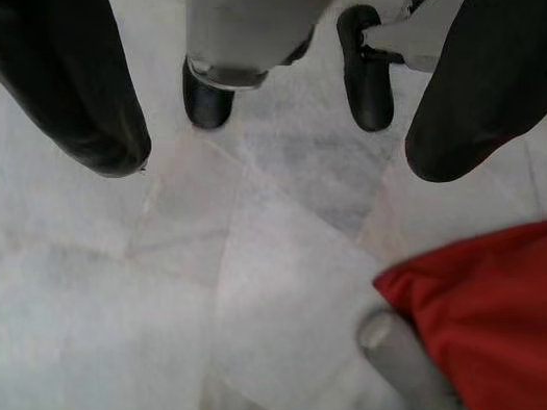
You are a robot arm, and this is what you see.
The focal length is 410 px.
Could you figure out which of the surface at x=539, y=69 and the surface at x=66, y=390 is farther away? the surface at x=66, y=390
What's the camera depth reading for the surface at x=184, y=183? roughly 61.0 cm
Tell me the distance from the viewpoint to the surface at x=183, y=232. roughly 61.6 cm
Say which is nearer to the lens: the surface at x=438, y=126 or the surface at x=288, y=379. the surface at x=438, y=126
